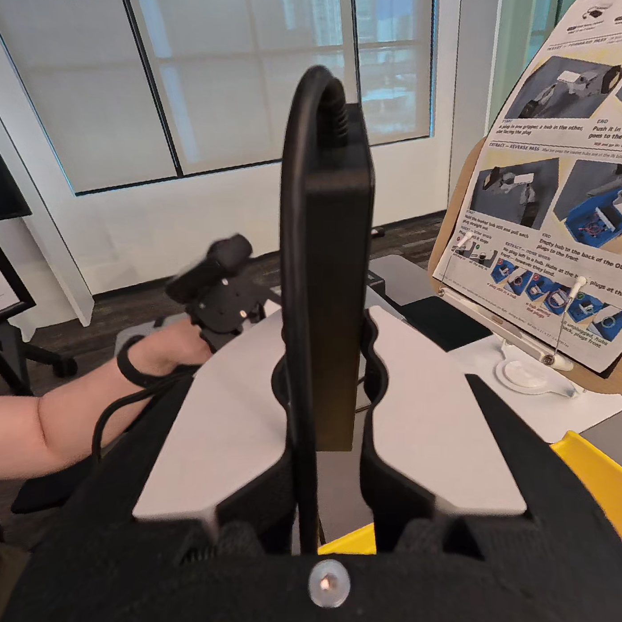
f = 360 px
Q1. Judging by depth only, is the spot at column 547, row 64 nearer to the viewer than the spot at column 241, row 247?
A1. no

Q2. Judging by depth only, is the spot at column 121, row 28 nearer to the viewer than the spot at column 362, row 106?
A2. yes

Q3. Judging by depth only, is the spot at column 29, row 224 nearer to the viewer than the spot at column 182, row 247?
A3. yes

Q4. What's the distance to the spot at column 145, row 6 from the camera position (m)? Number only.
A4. 2.43

